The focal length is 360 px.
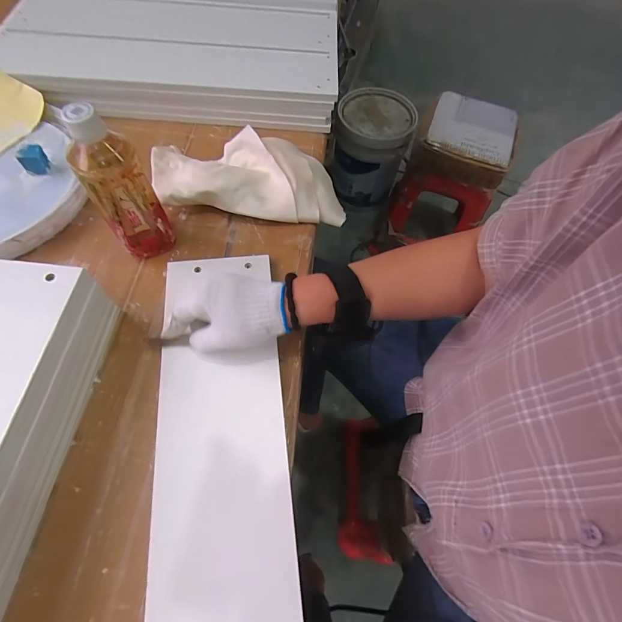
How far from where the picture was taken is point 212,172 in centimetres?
48.4

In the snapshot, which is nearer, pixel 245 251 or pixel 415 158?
pixel 245 251

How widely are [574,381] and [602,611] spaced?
10.9 cm

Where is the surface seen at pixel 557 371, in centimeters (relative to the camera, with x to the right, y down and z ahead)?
(14.1, 3.5, 20.3)

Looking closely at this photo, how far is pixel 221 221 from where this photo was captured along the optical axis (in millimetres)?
509

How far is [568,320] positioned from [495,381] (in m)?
0.062

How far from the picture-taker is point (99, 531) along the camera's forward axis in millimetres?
331

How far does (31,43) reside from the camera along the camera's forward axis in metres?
0.615

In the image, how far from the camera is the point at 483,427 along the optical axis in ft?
0.824

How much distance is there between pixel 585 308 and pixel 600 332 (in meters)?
0.017

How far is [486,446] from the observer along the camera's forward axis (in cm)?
25.0

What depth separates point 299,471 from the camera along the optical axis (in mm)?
1086

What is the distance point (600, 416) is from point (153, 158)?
0.542 meters

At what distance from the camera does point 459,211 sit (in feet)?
5.644

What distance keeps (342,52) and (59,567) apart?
2722 mm

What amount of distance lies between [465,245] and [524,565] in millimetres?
266

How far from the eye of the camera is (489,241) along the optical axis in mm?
333

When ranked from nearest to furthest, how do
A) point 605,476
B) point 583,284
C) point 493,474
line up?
point 605,476, point 583,284, point 493,474

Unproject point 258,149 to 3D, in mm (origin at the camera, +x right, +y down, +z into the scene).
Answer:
(-76, -234, 514)

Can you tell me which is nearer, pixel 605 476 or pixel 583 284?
pixel 605 476

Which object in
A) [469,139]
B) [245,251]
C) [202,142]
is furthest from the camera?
[469,139]

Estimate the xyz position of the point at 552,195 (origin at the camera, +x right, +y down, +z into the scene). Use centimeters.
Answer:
(17.7, -8.5, 26.1)

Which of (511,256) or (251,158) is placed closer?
(511,256)
